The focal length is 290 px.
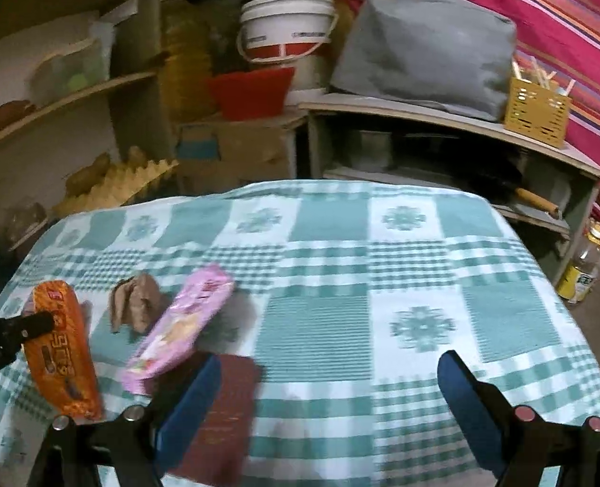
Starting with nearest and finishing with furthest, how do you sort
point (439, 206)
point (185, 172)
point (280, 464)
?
1. point (280, 464)
2. point (439, 206)
3. point (185, 172)

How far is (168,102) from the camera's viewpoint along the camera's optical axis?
2.135 ft

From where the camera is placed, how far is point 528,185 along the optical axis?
62.3 centimetres

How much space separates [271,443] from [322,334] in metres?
0.086

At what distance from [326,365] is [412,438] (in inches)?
2.86

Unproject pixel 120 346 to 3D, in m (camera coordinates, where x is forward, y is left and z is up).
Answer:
(0.195, 0.149, -0.079)

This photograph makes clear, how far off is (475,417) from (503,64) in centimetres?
74.6

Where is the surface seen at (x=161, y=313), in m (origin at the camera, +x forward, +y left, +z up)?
(0.216, 0.115, -0.055)

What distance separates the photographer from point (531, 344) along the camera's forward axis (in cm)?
15.9

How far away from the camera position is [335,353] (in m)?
0.183

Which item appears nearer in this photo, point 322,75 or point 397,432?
point 397,432

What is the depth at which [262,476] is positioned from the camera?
118 mm

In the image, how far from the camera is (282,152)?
23.45 inches

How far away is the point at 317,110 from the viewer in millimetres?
647

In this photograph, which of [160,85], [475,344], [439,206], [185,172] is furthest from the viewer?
[185,172]

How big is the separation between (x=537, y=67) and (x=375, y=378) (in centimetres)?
70.0

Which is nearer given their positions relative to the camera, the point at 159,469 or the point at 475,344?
the point at 159,469

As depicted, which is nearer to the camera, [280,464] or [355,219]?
[280,464]

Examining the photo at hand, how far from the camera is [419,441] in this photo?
0.125 meters

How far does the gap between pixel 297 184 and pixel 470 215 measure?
0.213 m

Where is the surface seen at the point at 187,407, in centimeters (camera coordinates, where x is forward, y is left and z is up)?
(7.7, 3.7, -5.0)

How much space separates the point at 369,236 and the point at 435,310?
0.109 metres

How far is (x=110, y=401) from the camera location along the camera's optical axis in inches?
6.06
